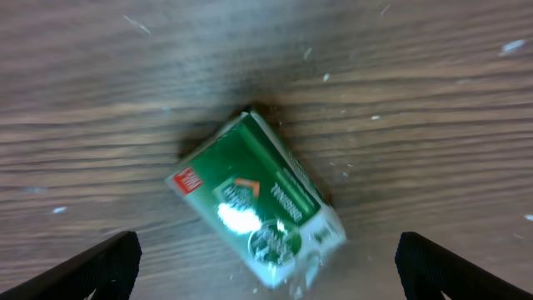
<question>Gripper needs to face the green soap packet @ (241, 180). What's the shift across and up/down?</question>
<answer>Left 1.1 cm / up 0.4 cm.</answer>
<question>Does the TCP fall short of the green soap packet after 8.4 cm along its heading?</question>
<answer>No.</answer>
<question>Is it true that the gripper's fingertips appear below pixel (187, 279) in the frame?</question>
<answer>No.</answer>
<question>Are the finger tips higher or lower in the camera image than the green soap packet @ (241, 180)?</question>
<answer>Lower.</answer>
